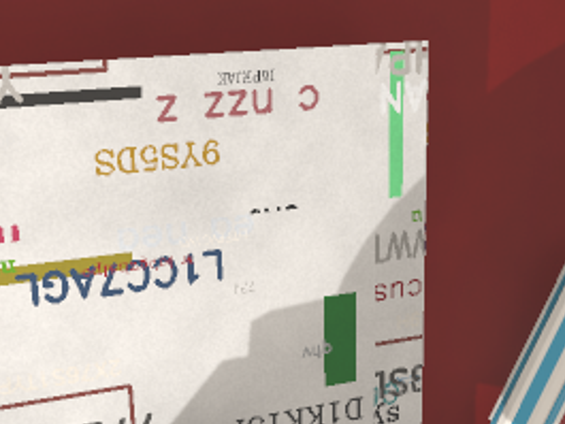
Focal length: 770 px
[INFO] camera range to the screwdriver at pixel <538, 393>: 26.1 centimeters
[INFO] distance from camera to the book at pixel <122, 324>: 18.1 centimeters
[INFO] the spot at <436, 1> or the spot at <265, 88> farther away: the spot at <436, 1>
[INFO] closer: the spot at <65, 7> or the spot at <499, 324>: the spot at <65, 7>
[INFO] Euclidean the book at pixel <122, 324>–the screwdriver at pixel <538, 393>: 14.7 centimeters
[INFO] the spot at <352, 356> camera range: 21.0 centimeters
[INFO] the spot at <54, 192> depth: 16.9 centimeters
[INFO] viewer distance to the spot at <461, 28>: 24.5 centimeters
